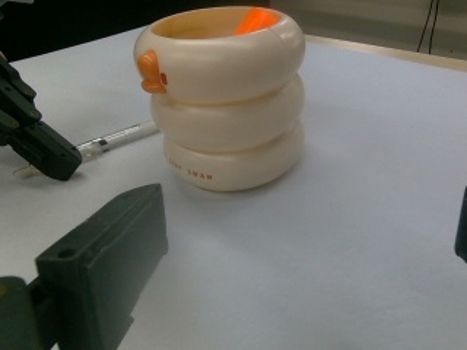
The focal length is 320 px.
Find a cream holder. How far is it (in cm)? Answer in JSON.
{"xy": [228, 96], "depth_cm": 17.0}
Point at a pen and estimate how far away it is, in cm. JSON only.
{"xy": [99, 145], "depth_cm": 25.9}
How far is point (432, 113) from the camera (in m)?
0.285
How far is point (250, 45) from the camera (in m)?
0.161
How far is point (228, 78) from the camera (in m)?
0.162
